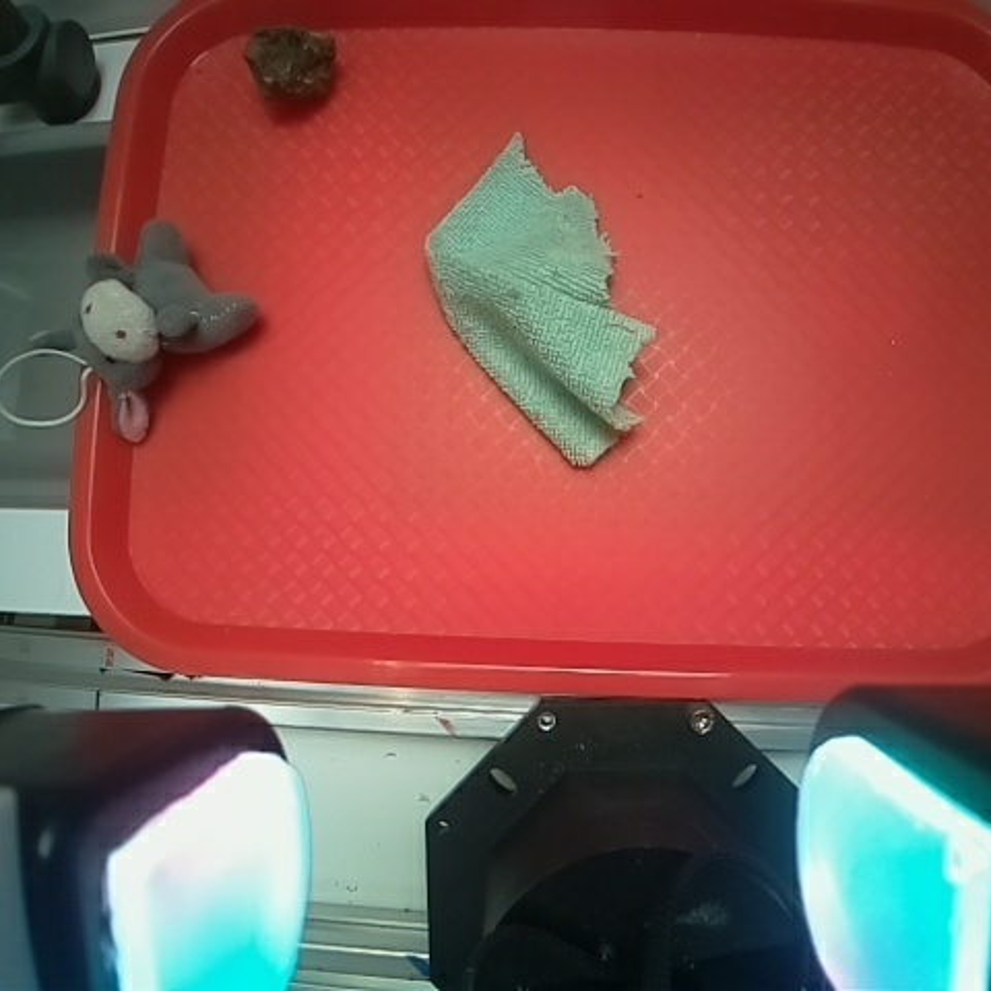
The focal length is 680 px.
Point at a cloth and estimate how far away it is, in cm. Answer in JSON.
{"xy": [537, 298], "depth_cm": 25.0}
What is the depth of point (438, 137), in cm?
29.3
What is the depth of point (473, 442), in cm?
28.5
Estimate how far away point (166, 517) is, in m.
0.289
